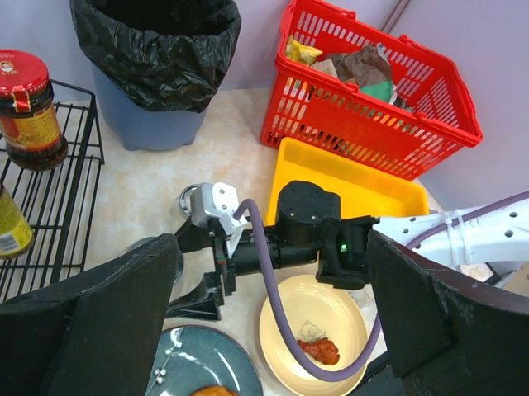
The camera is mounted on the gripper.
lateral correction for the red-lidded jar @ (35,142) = left
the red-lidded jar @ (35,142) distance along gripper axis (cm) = 20.5
